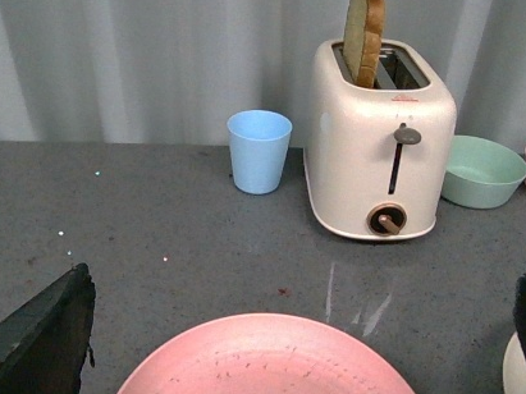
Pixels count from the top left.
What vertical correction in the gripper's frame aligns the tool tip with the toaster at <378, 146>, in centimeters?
In the gripper frame, the vertical correction needed to align with the toaster at <378, 146> is 14.7 centimeters down.

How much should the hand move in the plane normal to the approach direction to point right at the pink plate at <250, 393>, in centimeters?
The gripper should go 1.4 centimeters left and 27.4 centimeters down.

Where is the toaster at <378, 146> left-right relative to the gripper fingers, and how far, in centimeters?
Around 10.6 centimeters right.

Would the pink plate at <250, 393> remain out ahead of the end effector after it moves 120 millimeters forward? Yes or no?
yes

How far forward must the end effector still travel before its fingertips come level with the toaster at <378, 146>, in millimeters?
354 millimeters more.

